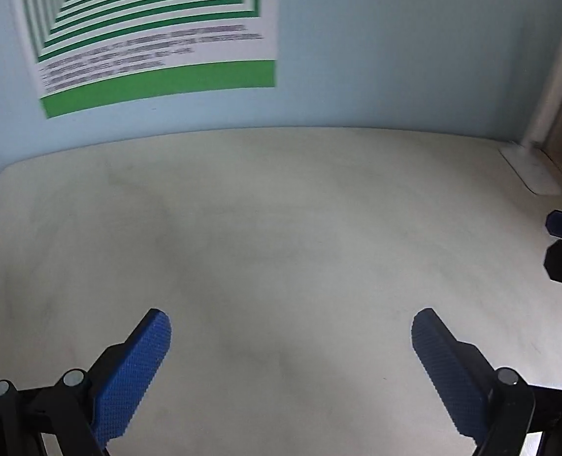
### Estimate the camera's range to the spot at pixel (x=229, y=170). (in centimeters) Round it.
43 cm

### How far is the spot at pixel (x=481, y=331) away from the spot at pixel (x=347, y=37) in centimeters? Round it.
47 cm

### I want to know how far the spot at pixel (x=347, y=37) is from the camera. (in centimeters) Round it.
42 cm

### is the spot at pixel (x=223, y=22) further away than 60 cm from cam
nope

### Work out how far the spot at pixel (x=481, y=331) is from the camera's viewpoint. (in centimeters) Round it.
26 cm

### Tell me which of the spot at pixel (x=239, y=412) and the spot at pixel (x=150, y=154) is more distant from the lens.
the spot at pixel (x=150, y=154)

